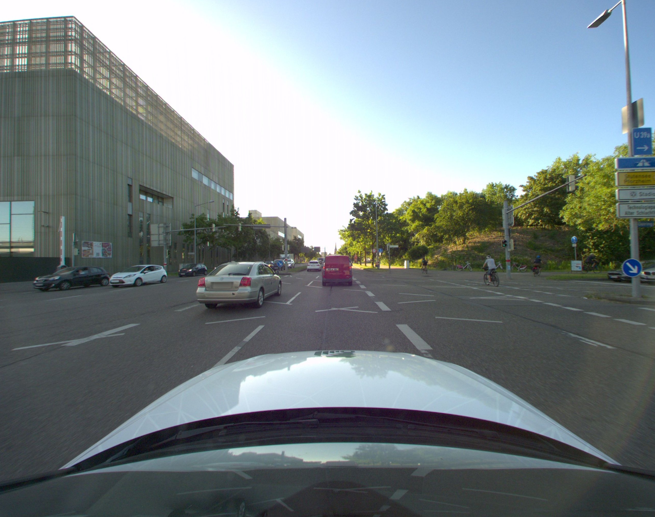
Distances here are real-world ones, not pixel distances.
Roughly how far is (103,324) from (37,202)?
107 ft

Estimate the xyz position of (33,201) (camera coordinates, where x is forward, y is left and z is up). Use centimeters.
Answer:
(2615, 3025, 584)

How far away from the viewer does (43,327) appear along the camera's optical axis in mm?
5825

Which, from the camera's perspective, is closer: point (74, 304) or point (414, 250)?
point (74, 304)

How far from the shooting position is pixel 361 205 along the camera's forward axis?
124 feet

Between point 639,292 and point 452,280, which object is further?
point 452,280

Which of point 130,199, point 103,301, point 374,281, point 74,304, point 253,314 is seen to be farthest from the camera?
point 130,199

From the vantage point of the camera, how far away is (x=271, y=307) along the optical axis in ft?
25.5

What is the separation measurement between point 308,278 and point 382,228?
67.6 ft

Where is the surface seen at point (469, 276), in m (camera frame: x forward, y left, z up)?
(21.27, -12.28, -1.56)

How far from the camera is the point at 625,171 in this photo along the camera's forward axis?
788 centimetres

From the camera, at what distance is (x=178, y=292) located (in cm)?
1234

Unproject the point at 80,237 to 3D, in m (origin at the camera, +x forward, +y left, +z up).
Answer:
(26.69, 26.03, 2.24)

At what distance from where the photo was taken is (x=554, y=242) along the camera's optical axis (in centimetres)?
3153

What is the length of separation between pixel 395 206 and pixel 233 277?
6286cm

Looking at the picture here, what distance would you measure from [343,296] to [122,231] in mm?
34727

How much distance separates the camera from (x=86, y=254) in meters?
27.2

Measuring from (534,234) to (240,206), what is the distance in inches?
1953

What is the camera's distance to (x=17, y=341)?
4.82 m

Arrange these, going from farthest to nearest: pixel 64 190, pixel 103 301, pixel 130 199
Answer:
pixel 130 199 → pixel 64 190 → pixel 103 301

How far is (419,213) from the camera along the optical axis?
49367 mm

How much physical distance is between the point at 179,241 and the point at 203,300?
42.8m

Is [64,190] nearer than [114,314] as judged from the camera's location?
No
